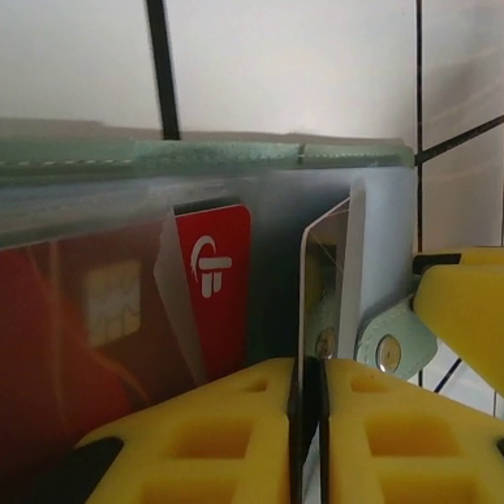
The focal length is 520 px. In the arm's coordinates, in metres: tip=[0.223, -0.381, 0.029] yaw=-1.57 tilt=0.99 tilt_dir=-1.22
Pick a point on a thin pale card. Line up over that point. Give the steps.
Thin pale card: pixel (327, 270)
Spot straight below the gripper: (310, 382)
Gap right in the image ~ 0.016 m
Gap up in the image ~ 0.016 m
Image right, in the arm's axes = (cos(yaw), sin(yaw)) = (cos(-1.57), sin(-1.57)) = (0.001, -1.000)
Image up, in the arm's axes = (-sin(yaw), cos(yaw)) = (1.000, 0.001)
Move = gap right * image right + gap up * image up = 0.016 * (0.001, -1.000) + 0.016 * (1.000, 0.001) = (0.016, -0.016) m
New position = tip + move = (0.223, -0.381) + (0.016, -0.016) = (0.239, -0.397) m
Distance to move = sqrt(0.016**2 + (-0.016)**2) = 0.023 m
Lined up before the move (within 0.02 m)? 0.023 >= 0.02, so no
